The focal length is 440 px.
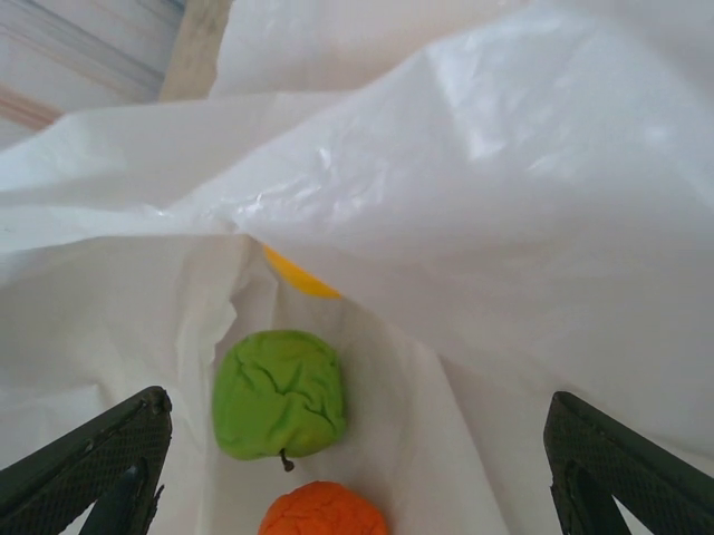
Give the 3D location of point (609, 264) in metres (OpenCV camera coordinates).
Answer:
(0.100, 0.000, 0.171)

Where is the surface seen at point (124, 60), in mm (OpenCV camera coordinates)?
(-299, -265, 566)

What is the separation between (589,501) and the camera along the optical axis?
0.078m

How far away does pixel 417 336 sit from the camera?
0.228 metres

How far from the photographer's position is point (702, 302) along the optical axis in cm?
15.4

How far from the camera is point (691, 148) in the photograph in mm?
159

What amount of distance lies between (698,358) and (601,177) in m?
0.075

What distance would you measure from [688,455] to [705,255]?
0.070 metres

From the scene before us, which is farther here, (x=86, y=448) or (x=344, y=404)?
(x=344, y=404)

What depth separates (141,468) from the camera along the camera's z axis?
0.269 ft

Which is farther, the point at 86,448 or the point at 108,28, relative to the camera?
the point at 108,28

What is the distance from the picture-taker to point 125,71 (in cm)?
56.9

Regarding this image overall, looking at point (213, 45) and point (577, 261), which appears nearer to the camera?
point (577, 261)

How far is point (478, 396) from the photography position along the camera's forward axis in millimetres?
203

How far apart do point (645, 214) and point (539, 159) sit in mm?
47

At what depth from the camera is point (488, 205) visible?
0.642 feet

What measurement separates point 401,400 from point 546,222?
0.370 ft
